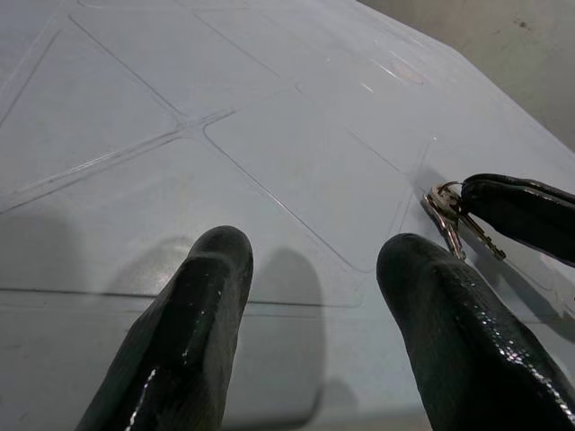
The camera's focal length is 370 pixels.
**Question:** Of point (389, 43) and point (356, 159), which is a longer way from the camera?
**Answer:** point (389, 43)

**Question:** Could you check which is nearer to the camera, point (134, 110) or the keys seen at (446, 211)?
**Answer:** point (134, 110)

**Question:** Give me the depth of point (56, 358). I need it in mm.
**Answer:** 84

**Question:** Which of point (109, 101) or point (221, 112) is the shorter distance from the camera?
**Answer:** point (109, 101)

**Question:** How far apart, point to point, are point (241, 214) and the keys seen at (446, 211), in mm?
**Answer:** 135

**Question:** How far are point (134, 110) and point (221, 112) from each other, in mm?
**Answer:** 45

**Question:** Determine the distance from point (109, 101) to point (56, 358). I need it in mm.
**Answer:** 113

